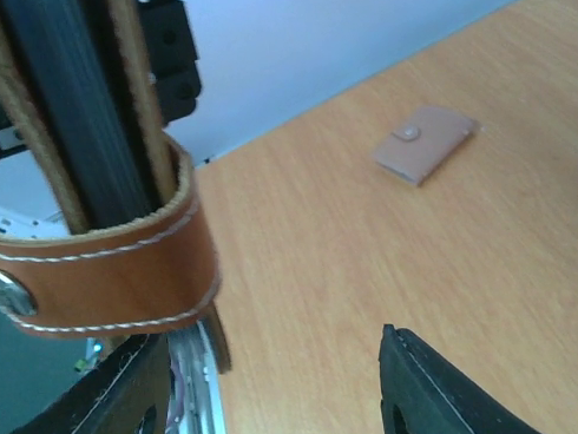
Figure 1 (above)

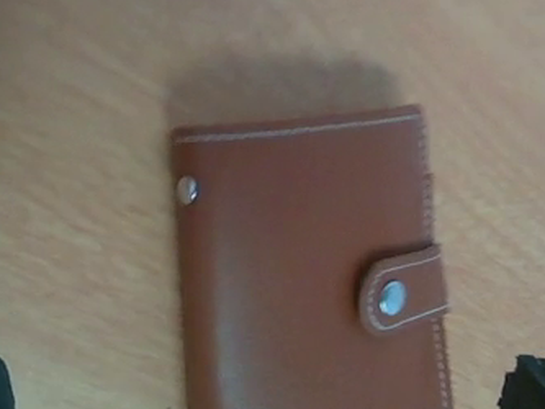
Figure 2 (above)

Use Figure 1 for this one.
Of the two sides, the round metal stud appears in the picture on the left.
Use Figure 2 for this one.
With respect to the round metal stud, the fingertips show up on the left side of the frame.
